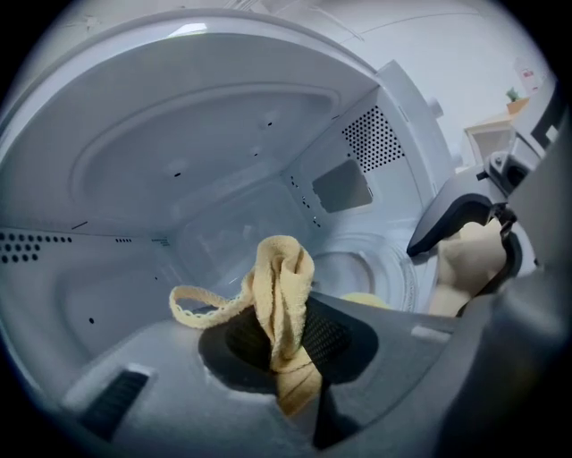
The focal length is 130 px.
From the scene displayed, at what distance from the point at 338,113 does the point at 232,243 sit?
286 mm

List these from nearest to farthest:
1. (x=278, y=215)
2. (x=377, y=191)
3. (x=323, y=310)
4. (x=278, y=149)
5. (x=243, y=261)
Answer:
(x=323, y=310) < (x=377, y=191) < (x=278, y=149) < (x=243, y=261) < (x=278, y=215)

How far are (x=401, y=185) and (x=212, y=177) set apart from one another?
25.5 centimetres

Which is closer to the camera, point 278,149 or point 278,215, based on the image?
point 278,149

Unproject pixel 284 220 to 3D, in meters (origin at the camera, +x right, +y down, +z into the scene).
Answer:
(-0.003, -0.015, 0.330)

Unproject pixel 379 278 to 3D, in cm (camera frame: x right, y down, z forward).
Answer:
(9.8, 5.5, 12.0)

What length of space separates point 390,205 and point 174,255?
14.09 inches

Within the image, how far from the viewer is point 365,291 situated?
4.67 inches

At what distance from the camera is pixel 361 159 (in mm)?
160

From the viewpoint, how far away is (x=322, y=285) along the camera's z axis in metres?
0.162

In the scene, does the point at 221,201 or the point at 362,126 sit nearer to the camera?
the point at 362,126

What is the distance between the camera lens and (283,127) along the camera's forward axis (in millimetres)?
149

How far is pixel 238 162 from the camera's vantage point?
18.6 centimetres

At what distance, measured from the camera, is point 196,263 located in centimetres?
22.9

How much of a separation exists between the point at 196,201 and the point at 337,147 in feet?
0.771

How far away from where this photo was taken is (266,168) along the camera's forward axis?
251 millimetres

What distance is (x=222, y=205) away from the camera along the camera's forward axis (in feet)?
0.851
